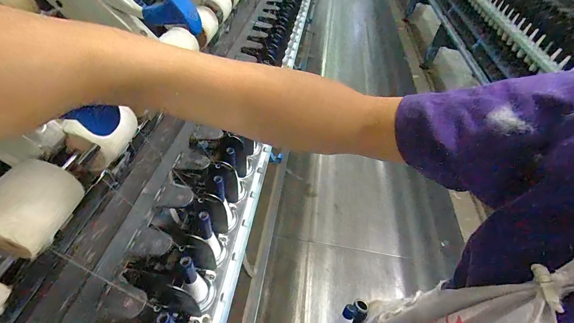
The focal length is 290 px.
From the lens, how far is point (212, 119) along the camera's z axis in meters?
0.188

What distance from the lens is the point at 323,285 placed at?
126.3 centimetres

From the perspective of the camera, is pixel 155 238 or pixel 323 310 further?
pixel 323 310

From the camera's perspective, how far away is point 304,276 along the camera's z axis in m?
1.286

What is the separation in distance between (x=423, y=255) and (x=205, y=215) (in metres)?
1.291

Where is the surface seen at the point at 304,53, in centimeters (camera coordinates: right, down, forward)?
(15.4, -94.3, 252.3)

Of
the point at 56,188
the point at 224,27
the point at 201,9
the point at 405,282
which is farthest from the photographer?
the point at 405,282

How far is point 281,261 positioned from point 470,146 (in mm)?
1243

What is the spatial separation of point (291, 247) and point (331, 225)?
0.821 ft

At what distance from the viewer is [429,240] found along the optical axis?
1384 mm

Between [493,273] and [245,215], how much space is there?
0.417 meters

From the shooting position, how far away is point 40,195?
0.168 metres

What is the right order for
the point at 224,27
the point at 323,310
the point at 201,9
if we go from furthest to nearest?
the point at 323,310
the point at 224,27
the point at 201,9

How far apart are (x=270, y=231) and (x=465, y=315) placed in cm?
119.8

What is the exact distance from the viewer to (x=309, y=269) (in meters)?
1.305

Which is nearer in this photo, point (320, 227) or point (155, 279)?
point (155, 279)

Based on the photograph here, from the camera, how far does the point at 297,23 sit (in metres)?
1.268

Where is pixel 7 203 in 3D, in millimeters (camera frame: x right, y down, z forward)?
(-150, 23, 155)

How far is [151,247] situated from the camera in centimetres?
37.7

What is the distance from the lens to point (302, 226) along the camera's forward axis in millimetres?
1461

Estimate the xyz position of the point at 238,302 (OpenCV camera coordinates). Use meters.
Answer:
(-0.195, 0.572, 1.165)

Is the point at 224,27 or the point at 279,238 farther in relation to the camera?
the point at 279,238

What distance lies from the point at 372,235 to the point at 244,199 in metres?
0.963
